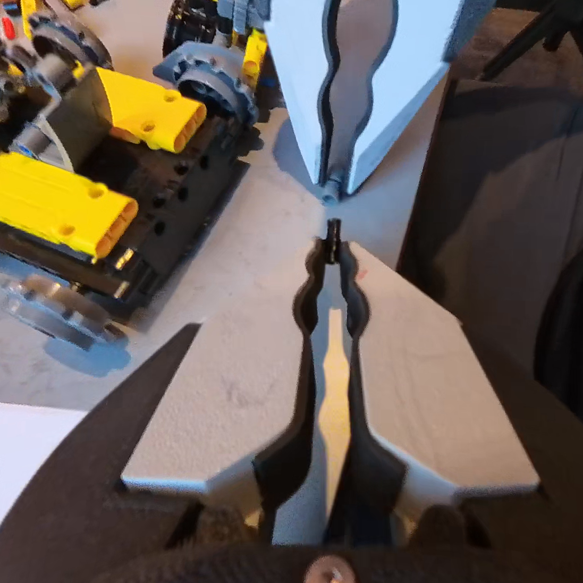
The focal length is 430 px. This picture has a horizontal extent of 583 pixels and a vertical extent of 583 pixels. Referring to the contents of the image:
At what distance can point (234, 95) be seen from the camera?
184 mm

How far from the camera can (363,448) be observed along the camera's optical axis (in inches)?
2.82

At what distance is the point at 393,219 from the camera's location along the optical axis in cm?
18.2

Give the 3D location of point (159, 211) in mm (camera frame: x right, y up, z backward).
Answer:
(-46, 29, -159)

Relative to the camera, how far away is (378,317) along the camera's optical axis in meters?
0.10

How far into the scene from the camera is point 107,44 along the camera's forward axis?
0.822 feet

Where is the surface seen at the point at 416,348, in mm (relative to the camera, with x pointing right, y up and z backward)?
(27, -12, -87)

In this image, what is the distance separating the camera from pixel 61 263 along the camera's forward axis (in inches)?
6.50

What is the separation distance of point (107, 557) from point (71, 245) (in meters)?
0.12

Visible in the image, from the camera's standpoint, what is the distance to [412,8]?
13.1 cm

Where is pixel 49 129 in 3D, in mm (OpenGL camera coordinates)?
(-71, 49, -136)

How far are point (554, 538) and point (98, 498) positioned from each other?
6.4 centimetres

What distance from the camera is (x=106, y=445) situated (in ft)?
0.24

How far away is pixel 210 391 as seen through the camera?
0.268 ft
